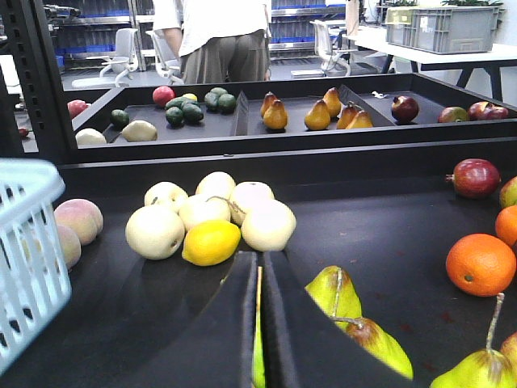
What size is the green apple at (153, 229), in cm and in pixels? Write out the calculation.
True size: about 8.6 cm
Edge pixels: (135, 211), (175, 251)
Size in pixels = sqrt((175 - 135)^2 + (251 - 211)^2) = 57 px
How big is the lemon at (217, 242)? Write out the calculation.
True size: about 8.1 cm
Edge pixels: (183, 242), (238, 242)
Size in pixels = 238 - 183 = 55 px
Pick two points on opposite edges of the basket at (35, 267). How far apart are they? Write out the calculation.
True size: about 20.4 cm
Edge pixels: (35, 159), (35, 337)
Size in pixels = 337 - 159 = 178 px
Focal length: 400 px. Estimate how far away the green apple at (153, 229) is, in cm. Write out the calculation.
Distance from the camera = focal length * true size / size in pixels = 400 * 8.6 / 57 = 60.4 cm
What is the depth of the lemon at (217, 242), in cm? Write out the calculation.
Distance from the camera = focal length * true size / size in pixels = 400 * 8.1 / 55 = 58.9 cm
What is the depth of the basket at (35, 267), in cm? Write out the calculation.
Distance from the camera = focal length * true size / size in pixels = 400 * 20.4 / 178 = 45.8 cm
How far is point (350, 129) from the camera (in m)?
0.952
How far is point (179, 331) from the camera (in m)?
0.483
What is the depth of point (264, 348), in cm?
11.0
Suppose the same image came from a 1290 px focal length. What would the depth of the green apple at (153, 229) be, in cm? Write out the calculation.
Distance from the camera = focal length * true size / size in pixels = 1290 * 8.6 / 57 = 194.6 cm
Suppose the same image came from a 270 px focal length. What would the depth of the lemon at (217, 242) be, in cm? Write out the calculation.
Distance from the camera = focal length * true size / size in pixels = 270 * 8.1 / 55 = 39.8 cm
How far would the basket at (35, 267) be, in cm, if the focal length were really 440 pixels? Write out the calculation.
Distance from the camera = focal length * true size / size in pixels = 440 * 20.4 / 178 = 50.4 cm
